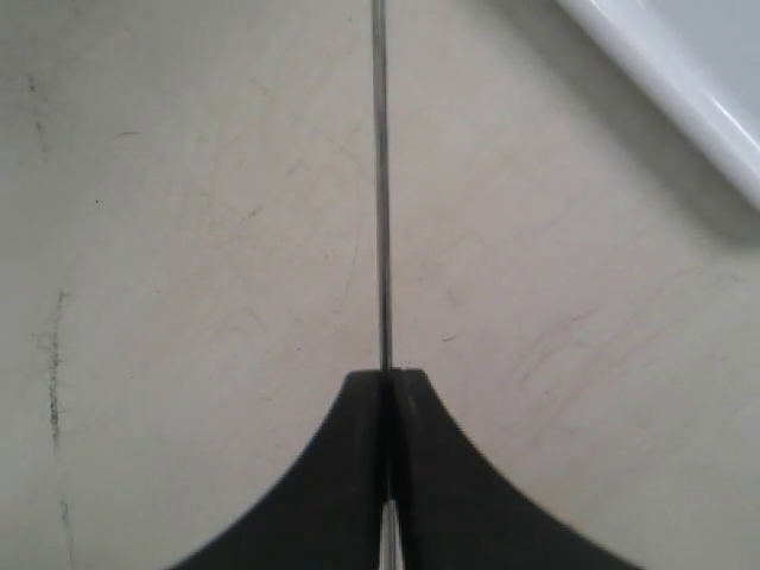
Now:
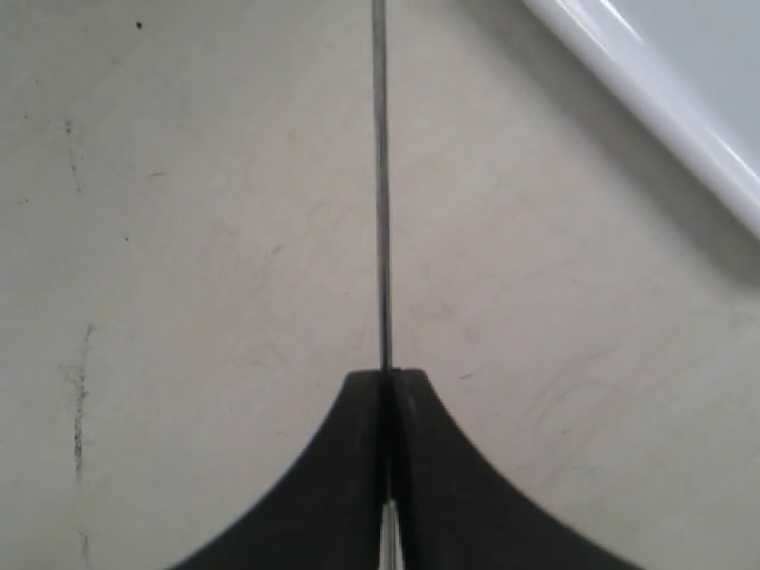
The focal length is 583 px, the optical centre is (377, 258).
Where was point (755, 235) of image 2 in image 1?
[741, 194]
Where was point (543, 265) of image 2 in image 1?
[527, 226]
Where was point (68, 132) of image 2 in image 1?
[30, 88]
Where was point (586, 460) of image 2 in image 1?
[568, 421]
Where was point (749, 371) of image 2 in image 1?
[732, 331]
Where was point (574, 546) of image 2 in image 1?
on the gripper
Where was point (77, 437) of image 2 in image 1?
[53, 406]
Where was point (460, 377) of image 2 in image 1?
[443, 340]
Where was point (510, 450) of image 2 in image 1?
[493, 413]
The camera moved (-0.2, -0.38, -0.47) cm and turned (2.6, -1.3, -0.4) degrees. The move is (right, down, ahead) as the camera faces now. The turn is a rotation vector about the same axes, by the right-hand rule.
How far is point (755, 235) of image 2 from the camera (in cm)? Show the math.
In image 1: (741, 194)
Lens distortion: small
Without the rotation = (741, 194) rotated by (-2.6, 1.3, 0.4) degrees = (759, 223)
Disparity in y = 223 - 235 = -12 px
Pixels from centre = 223 - 258 = -35 px
Depth = (focal length * move down - pixels from centre * move ahead) / disparity = (583 * (-0.38) - (-35) * (-0.47)) / (-12) = (-221.54 - 16.45) / (-12) = -237.99 / (-12) = 19.8 cm
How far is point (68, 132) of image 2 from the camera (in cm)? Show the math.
In image 1: (30, 88)
Lens distortion: small
Without the rotation = (30, 88) rotated by (-2.6, 1.3, 0.4) degrees = (53, 116)
Disparity in y = 116 - 132 = -16 px
Pixels from centre = 116 - 258 = -142 px
Depth = (focal length * move down - pixels from centre * move ahead) / disparity = (583 * (-0.38) - (-142) * (-0.47)) / (-16) = (-221.54 - 66.74) / (-16) = -288.28 / (-16) = 18.0 cm
